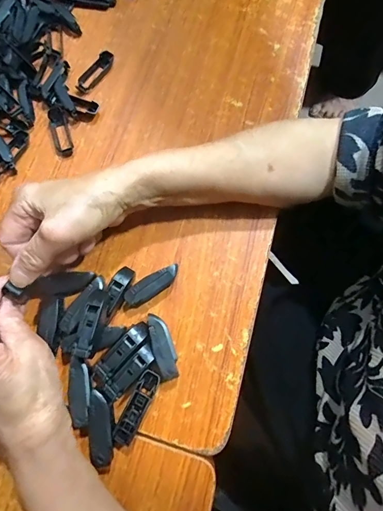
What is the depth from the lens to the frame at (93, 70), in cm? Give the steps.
Opposite edges: (112, 53), (79, 91)
Real size across the view ≈ 5.8 cm
Size in the image = √((112 − 79)² + (91 − 53)²) = 50 px
Focal length ≈ 350 px
Depth = focal length × real size / size in the image = 350 × 5.8 / 50 = 40.6 cm
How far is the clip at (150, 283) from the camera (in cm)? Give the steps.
Opposite edges: (123, 304), (178, 267)
Real size across the view ≈ 6.0 cm
Size in the image = √((178 − 123)² + (304 − 267)²) = 66 px
Depth = focal length × real size / size in the image = 350 × 6.0 / 66 = 31.8 cm
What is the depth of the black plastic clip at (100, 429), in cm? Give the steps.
Opposite edges: (98, 391), (102, 471)
Real size across the view ≈ 6.4 cm
Size in the image = √((102 − 98)² + (471 − 391)²) = 80 px
Depth = focal length × real size / size in the image = 350 × 6.4 / 80 = 28.0 cm
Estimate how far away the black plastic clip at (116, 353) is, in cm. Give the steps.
Opposite edges: (146, 325), (93, 381)
Real size across the view ≈ 6.7 cm
Size in the image = √((146 − 93)² + (381 − 325)²) = 77 px
Depth = focal length × real size / size in the image = 350 × 6.7 / 77 = 30.5 cm
